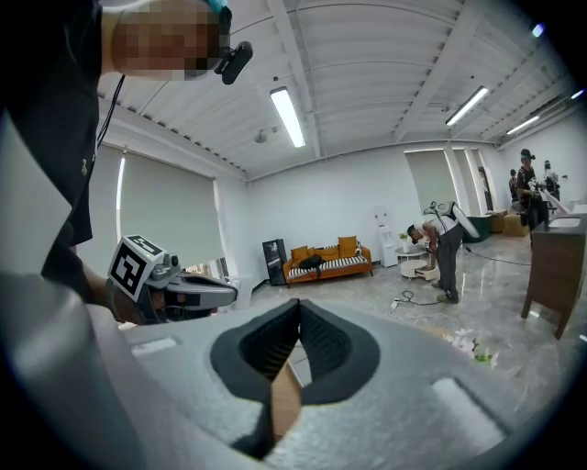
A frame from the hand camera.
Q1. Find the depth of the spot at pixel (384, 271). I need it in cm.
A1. 252.9 cm

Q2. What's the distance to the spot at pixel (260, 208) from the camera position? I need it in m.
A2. 3.561 m

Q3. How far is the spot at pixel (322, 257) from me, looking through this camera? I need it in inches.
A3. 116.3 in

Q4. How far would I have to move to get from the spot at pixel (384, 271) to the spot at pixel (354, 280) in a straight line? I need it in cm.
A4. 70.5 cm

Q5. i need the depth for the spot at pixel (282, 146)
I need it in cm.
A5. 269.9 cm

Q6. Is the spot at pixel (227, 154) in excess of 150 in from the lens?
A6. no

